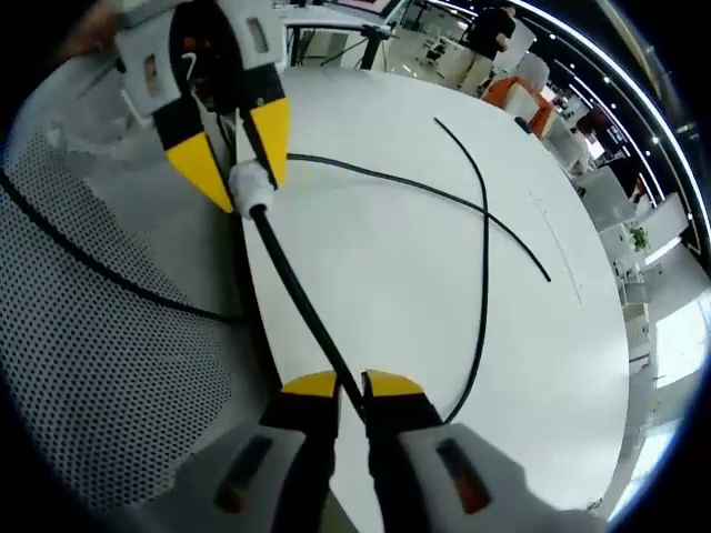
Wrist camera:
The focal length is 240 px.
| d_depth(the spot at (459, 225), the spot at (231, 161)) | 46 millimeters |
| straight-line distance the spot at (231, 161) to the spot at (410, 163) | 247 millimeters |
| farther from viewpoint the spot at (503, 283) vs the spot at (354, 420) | The spot at (503, 283) |
